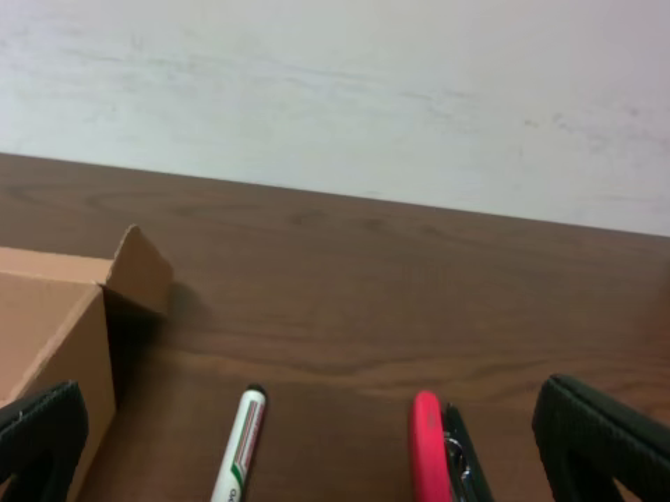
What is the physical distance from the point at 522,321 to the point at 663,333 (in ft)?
0.47

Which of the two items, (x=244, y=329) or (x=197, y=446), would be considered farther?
(x=244, y=329)

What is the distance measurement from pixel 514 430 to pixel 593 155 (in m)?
0.45

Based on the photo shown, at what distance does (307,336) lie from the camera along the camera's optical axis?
369 millimetres

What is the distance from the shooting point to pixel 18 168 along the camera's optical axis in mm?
539

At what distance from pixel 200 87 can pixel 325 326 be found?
35.3 centimetres

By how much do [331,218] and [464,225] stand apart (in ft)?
0.59

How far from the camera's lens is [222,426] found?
0.28 metres

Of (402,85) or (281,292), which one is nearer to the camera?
(281,292)

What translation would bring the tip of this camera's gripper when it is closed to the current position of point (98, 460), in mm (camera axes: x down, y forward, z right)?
(86, 152, -127)

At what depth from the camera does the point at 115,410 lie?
0.27 meters

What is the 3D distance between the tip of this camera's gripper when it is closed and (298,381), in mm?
241

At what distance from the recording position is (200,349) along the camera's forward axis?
33.6cm

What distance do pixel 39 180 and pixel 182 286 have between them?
0.920 feet

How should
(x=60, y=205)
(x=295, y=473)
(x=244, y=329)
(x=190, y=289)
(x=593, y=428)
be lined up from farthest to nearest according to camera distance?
(x=60, y=205) > (x=190, y=289) > (x=244, y=329) > (x=295, y=473) > (x=593, y=428)

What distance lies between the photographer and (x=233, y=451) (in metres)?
0.26

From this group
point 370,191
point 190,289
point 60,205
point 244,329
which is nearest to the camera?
point 244,329

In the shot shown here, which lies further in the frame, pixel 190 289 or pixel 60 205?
pixel 60 205

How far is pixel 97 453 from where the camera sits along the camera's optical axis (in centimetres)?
25.0

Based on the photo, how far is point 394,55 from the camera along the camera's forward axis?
54.6 cm

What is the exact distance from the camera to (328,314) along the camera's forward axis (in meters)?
0.40

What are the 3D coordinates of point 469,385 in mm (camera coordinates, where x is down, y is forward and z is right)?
(103, 355, 102)

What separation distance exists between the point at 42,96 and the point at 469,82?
53.6 centimetres

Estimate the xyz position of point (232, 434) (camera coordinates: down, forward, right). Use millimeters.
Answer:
(111, 269, -62)

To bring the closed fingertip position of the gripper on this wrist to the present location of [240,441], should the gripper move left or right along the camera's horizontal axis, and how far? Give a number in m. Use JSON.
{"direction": "left", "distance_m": 0.047}

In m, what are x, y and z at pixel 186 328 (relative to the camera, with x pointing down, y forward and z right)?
(0.062, 0.351, -0.118)

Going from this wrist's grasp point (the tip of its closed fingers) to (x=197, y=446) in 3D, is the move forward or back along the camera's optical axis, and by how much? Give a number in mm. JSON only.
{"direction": "forward", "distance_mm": 172}
